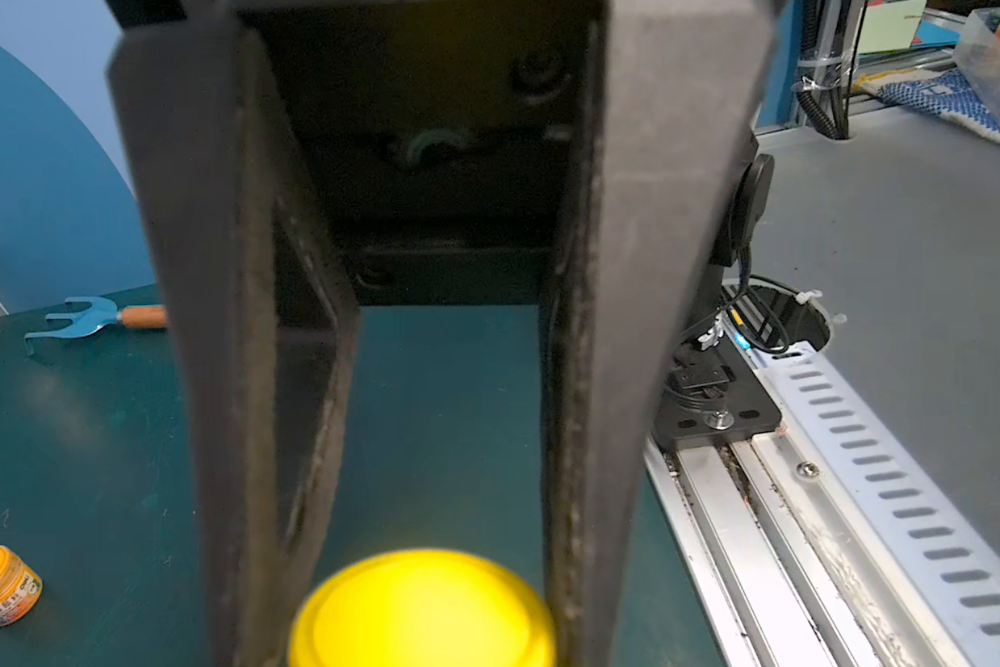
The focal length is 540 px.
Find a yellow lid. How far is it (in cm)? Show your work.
Position in the image: (422, 625)
Edge pixels: (289, 662), (553, 642)
Span in pixels = √((553 - 289)² + (662 - 642)²) = 265 px
Real span ≈ 3.3 cm
Depth = focal length × real span / span in pixels = 540 × 3.3 / 265 = 6.7 cm
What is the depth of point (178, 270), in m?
0.070
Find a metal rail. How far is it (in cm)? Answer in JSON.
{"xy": [830, 562], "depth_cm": 26.2}
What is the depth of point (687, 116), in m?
0.064
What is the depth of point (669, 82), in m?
0.064
